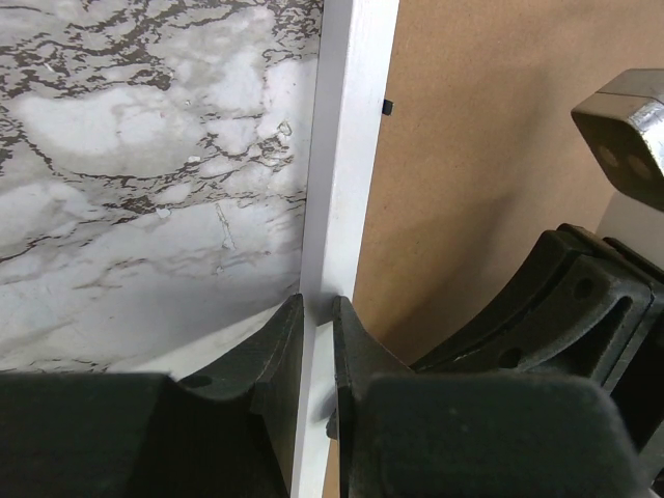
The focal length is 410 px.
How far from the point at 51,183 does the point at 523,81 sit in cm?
16.2

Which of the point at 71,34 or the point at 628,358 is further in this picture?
the point at 628,358

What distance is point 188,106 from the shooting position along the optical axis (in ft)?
0.351

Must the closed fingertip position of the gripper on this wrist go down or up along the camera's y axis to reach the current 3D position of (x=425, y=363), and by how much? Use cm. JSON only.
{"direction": "down", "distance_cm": 2.7}

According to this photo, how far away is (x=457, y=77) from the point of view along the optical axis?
13.8 centimetres

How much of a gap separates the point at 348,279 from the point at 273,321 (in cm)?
4.0

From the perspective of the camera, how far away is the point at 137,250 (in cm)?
11.7

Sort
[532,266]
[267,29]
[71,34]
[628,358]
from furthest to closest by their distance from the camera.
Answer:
[532,266], [628,358], [267,29], [71,34]

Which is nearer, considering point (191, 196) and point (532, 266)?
point (191, 196)

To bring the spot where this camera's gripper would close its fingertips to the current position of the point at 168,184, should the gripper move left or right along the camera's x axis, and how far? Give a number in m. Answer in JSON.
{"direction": "left", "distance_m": 0.040}

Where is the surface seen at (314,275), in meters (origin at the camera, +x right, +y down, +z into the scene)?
(-0.007, 0.008, 0.146)

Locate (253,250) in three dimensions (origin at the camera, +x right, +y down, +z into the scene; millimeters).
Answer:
(-28, -1, 139)

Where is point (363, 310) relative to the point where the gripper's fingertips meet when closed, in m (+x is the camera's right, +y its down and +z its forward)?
(0.018, 0.005, 0.021)

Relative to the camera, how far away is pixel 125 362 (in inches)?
5.18

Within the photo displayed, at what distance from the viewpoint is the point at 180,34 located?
3.88 inches

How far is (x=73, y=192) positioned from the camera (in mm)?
102

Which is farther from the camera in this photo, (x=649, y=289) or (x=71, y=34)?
(x=649, y=289)

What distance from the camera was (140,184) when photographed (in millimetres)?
110

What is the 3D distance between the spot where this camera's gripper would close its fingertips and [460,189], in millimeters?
75

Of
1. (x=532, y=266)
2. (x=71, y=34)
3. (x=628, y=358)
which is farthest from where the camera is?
(x=532, y=266)

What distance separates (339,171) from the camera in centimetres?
12.5

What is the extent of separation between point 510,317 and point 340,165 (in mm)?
89

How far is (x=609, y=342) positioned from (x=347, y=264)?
0.087 m

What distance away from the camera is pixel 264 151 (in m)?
0.124

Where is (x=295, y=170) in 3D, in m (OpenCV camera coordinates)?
(-0.013, -0.027, 0.133)

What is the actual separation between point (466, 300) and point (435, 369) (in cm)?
5.8

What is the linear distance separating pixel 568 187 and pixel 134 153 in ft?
0.673
